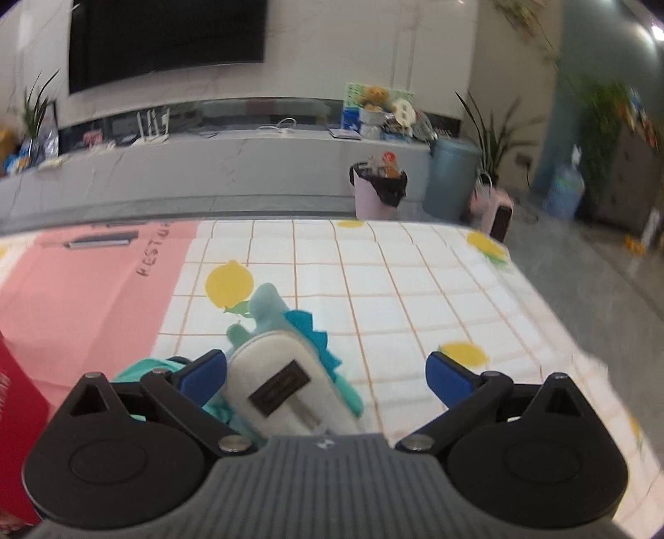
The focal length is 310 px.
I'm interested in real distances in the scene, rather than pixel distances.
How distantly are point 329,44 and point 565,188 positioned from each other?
1.770 metres

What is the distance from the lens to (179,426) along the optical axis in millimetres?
63

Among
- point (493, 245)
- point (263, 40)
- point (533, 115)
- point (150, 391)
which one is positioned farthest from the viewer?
point (533, 115)

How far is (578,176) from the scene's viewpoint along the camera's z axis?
1541mm

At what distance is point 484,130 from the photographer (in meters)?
1.437

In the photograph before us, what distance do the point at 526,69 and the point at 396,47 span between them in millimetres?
905

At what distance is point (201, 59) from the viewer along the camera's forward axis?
111.1 cm

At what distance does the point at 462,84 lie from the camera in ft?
4.574

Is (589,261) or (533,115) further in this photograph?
(533,115)

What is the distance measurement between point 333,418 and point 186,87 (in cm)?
169.5

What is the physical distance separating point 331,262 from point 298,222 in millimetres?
84

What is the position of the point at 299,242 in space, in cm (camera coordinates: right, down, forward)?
(-2.9, -3.9, 32.9)

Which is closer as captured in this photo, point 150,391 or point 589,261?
point 150,391

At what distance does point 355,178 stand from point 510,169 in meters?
1.310

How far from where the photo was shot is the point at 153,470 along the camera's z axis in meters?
0.046

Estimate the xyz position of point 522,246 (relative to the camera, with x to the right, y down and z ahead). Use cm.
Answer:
(95.7, -16.3, 130.6)

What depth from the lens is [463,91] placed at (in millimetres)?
1421

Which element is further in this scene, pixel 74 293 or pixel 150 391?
pixel 74 293

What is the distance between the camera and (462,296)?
0.281 meters

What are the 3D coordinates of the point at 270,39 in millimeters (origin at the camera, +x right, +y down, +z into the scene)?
(-274, -1172, 1170)

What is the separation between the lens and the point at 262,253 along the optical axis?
1.012 ft

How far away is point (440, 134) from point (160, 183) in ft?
4.887

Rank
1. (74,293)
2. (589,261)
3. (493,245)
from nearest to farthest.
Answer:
(74,293) → (493,245) → (589,261)
